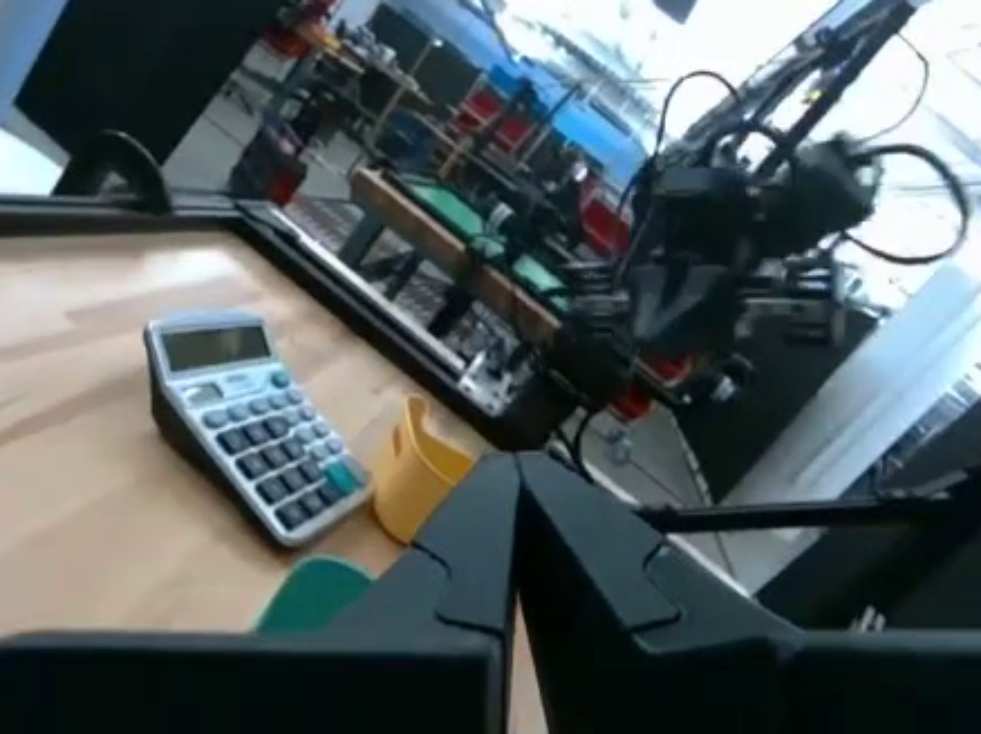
- Is the grey calculator's width bigger than 10 centimeters? Return a boolean.
- True
